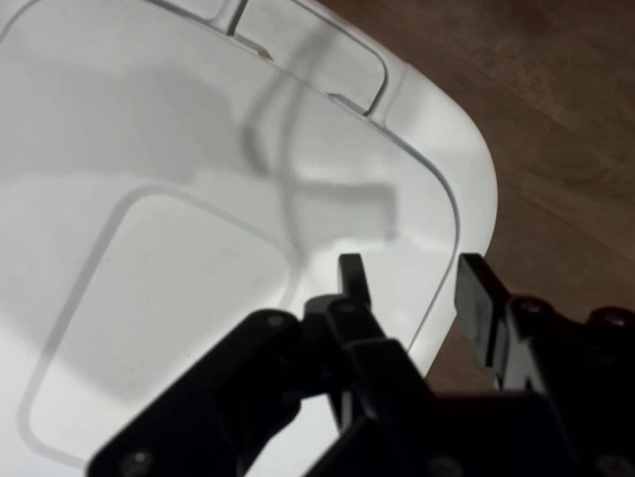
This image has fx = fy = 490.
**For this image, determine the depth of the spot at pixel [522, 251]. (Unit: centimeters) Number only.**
92

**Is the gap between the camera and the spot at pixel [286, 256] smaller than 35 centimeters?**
yes

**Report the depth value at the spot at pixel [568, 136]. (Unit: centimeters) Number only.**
89

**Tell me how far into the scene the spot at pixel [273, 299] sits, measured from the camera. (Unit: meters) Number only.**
0.27

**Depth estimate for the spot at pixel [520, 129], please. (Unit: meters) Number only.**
0.87

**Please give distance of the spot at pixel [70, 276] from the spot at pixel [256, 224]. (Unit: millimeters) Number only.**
102

